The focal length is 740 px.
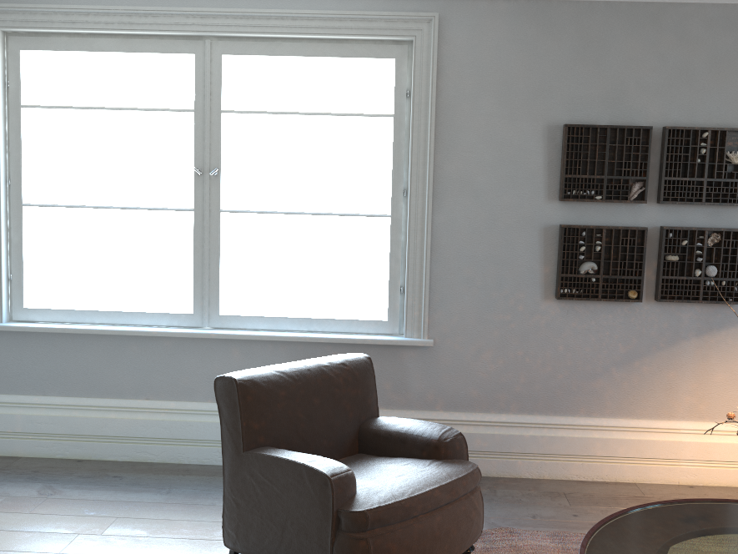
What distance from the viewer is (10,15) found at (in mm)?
4159

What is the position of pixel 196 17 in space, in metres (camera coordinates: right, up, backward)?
(-0.95, 1.43, -4.09)

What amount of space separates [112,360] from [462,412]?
2034 mm

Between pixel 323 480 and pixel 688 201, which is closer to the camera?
pixel 323 480

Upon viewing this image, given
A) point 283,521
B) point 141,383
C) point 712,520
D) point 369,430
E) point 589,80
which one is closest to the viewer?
point 712,520

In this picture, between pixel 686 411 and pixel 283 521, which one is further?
pixel 686 411

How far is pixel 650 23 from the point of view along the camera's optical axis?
3954mm

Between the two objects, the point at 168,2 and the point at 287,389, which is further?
the point at 168,2

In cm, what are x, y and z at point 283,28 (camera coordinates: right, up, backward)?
(-47, 136, -407)

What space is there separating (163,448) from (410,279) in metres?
1.73

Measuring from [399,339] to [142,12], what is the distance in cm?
229

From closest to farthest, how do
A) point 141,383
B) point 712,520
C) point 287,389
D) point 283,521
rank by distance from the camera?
point 712,520 → point 283,521 → point 287,389 → point 141,383

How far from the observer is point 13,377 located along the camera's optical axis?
436 cm

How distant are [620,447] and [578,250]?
1140 mm

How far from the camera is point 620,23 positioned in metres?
3.96

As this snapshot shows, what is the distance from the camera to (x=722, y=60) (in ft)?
12.9

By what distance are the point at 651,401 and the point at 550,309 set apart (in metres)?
0.78

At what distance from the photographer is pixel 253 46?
13.6 feet

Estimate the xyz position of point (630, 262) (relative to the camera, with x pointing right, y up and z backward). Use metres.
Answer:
(1.45, 0.08, -4.06)

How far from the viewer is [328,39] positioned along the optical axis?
413 cm

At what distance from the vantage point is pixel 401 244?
4183 mm

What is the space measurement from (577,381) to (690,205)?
116 centimetres

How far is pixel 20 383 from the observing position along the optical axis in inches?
172
